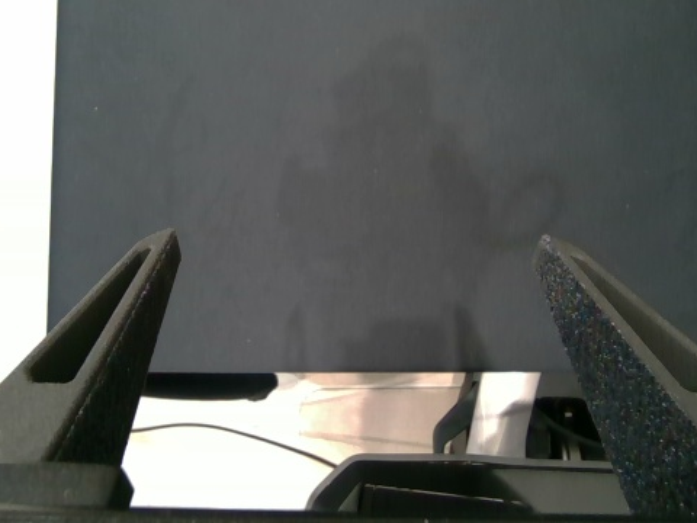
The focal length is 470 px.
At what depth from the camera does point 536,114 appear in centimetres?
30.1

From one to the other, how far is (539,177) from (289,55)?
183 millimetres

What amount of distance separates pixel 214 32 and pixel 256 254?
162 millimetres

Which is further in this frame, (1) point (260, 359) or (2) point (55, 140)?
(2) point (55, 140)

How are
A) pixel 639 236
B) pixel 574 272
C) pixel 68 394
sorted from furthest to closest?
pixel 639 236 → pixel 574 272 → pixel 68 394

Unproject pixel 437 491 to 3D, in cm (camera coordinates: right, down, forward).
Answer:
(5.3, 13.8, 28.5)

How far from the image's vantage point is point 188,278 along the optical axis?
1.031 ft

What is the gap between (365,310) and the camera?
30.1cm

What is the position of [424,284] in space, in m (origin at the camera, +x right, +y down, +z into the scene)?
(0.047, 0.014, 0.299)

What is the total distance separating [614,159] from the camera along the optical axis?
29.4 centimetres

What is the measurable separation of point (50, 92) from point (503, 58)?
1.099 feet

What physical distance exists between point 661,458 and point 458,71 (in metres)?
0.275

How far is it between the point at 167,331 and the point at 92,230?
9.3 centimetres

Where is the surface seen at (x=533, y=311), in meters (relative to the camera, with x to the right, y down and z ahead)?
(0.111, 0.030, 0.291)

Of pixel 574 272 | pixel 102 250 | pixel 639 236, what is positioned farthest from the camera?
pixel 102 250

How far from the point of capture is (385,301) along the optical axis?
0.986ft

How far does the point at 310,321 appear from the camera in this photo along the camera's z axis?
0.998 feet

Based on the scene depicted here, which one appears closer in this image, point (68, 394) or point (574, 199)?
point (68, 394)

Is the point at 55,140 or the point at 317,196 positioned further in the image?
the point at 55,140

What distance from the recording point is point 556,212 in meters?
0.295

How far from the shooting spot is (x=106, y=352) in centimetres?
7.9

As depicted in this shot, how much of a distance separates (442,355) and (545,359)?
60 millimetres

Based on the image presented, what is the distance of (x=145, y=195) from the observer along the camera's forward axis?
32.2cm
